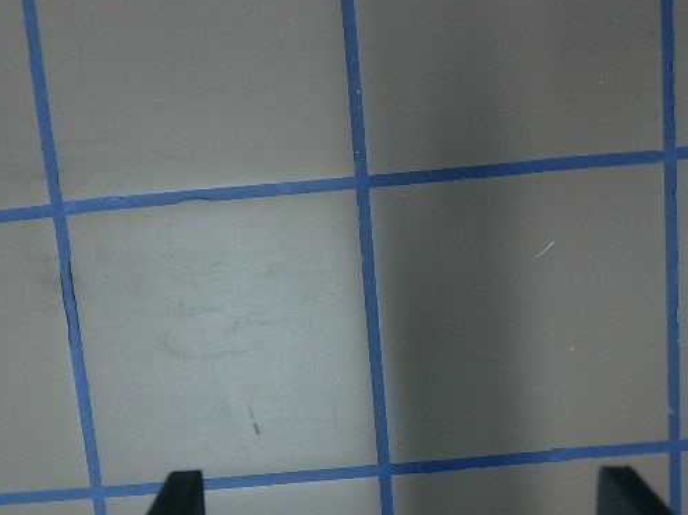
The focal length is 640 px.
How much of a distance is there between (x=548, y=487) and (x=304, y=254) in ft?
0.928

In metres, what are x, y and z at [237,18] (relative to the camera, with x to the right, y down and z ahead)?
(-0.081, -0.182, 0.490)

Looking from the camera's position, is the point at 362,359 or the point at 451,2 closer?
the point at 451,2

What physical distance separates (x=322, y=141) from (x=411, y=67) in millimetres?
89

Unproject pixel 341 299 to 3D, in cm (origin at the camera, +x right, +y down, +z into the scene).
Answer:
(-0.2, 3.4, 52.0)

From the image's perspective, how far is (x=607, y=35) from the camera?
48.8 cm

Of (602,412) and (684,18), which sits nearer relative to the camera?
(684,18)

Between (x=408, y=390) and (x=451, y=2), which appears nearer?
(x=451, y=2)

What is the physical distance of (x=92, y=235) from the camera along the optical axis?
514mm

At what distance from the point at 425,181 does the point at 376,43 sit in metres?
0.112

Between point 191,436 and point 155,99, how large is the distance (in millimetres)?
275

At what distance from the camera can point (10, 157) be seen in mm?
506

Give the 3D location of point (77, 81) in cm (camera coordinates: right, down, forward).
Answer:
(-20.6, -13.6, 49.7)

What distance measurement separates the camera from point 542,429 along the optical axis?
1.749 feet

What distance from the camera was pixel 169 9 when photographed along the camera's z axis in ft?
1.604

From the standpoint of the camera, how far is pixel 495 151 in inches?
19.76

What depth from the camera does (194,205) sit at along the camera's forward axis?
0.510m

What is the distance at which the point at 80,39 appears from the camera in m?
0.493

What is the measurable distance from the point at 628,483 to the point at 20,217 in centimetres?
50.0

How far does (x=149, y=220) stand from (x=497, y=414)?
12.72 inches

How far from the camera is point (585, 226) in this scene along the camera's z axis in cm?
50.9
